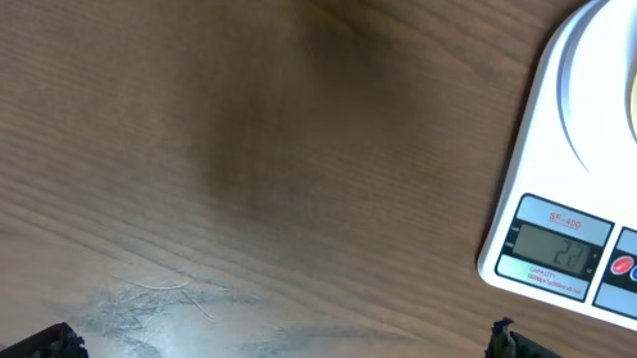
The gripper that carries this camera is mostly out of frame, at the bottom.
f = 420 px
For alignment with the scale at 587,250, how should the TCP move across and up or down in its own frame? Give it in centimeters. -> Move 19.3 centimetres right and 6.8 centimetres down.
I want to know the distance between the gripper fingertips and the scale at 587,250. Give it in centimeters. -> Around 25.7 centimetres to the scale at 587,250.
